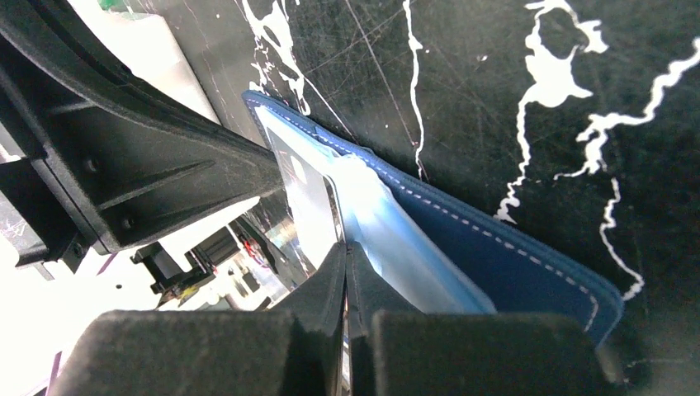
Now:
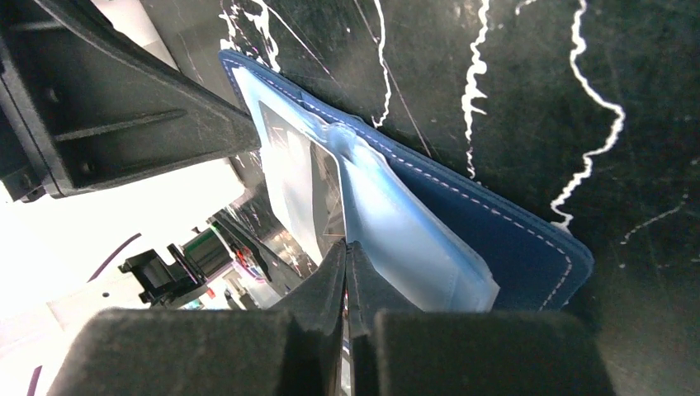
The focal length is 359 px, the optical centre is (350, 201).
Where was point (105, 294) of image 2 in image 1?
[118, 286]
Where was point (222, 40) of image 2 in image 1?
[251, 83]
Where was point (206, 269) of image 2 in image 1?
[214, 257]
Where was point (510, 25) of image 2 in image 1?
[547, 184]
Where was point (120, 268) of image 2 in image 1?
[132, 259]
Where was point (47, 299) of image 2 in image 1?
[64, 286]
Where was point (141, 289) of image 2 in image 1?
[152, 281]
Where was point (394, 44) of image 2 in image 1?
[431, 153]
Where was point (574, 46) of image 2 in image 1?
[605, 221]
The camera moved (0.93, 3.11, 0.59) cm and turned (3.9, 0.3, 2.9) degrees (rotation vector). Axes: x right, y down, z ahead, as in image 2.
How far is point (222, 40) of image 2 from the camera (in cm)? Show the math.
In image 1: (251, 83)
Lens distortion: small
Without the rotation = (251, 83) rotated by (-3.9, -0.3, -2.9) degrees = (246, 114)
Disparity in y = 114 - 40 = 74 px
Pixels from centre = 114 - 201 = -87 px
Depth = (focal length * move down - pixels from centre * move ahead) / disparity = (359 * 3.11 - (-87) * 0.59) / 74 = (1116.49 - (-51.33)) / 74 = 1167.82 / 74 = 15.8 cm
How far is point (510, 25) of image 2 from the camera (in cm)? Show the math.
In image 1: (547, 184)
Lens distortion: small
Without the rotation = (547, 184) rotated by (-3.9, -0.3, -2.9) degrees = (544, 199)
Disparity in y = 199 - 25 = 174 px
Pixels from centre = 199 - 201 = -2 px
Depth = (focal length * move down - pixels from centre * move ahead) / disparity = (359 * 3.11 - (-2) * 0.59) / 174 = (1116.49 - (-1.18)) / 174 = 1117.67 / 174 = 6.4 cm
